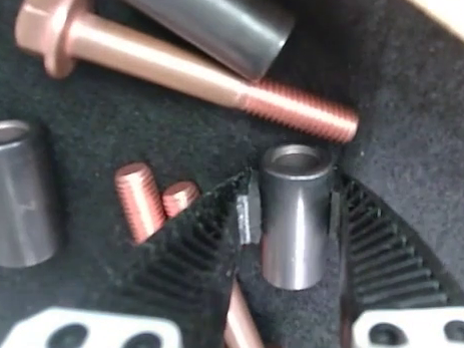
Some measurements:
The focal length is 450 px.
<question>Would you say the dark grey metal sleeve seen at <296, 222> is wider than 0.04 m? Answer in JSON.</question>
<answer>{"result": false}</answer>
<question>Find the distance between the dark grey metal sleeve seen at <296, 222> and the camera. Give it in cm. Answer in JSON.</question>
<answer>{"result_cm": 11.2}</answer>
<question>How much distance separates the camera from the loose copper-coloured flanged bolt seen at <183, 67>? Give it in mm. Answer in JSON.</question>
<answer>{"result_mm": 110}</answer>
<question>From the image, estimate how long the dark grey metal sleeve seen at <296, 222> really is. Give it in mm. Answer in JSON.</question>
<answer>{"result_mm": 38}</answer>
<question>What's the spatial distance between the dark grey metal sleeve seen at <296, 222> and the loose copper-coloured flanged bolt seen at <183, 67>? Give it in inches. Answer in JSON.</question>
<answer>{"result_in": 1.8}</answer>
